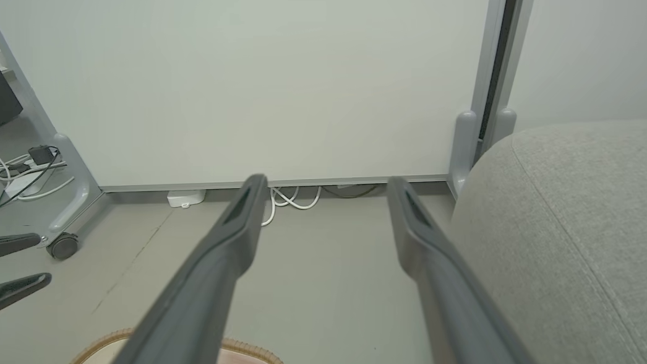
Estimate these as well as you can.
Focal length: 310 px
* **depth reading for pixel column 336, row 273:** 24.8in
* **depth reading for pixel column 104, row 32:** 22.8in
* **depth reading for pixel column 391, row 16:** 20.7in
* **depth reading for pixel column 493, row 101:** 24.0in
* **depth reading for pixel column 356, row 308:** 22.2in
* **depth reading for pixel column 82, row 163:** 31.0in
